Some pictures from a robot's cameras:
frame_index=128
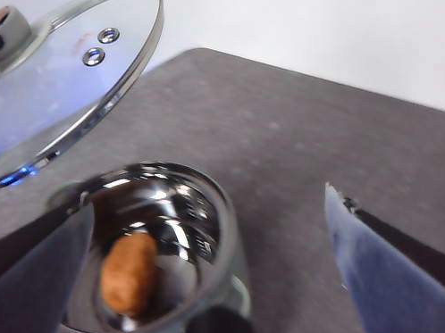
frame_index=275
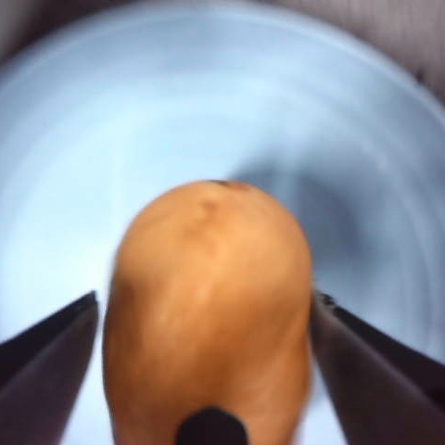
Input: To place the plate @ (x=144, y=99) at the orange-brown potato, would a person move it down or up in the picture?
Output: down
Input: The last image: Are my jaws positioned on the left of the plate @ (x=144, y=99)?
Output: no
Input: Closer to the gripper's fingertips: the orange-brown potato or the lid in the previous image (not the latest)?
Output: lid
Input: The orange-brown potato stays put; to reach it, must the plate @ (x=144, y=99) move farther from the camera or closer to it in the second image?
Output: closer
